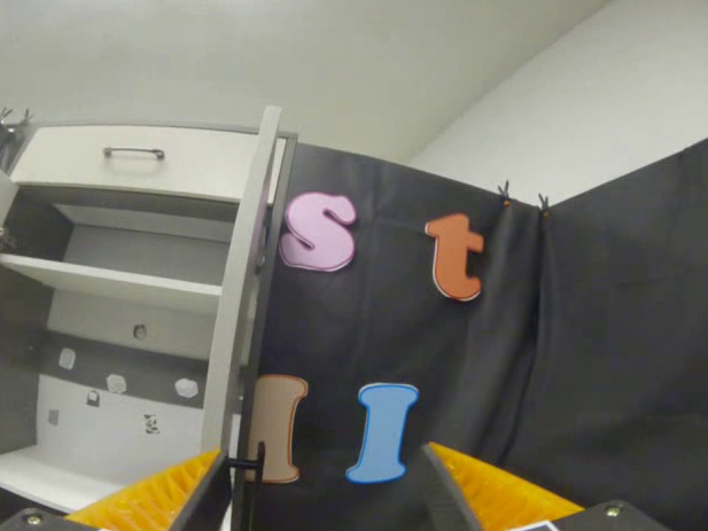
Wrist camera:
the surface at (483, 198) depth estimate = 1.10 meters.
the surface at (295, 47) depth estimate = 1.47 meters.
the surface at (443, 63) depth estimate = 1.52 meters.
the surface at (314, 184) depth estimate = 0.98 meters.
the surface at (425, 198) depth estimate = 1.05 meters.
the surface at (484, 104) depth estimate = 1.73 meters.
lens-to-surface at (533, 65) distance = 1.39 meters.
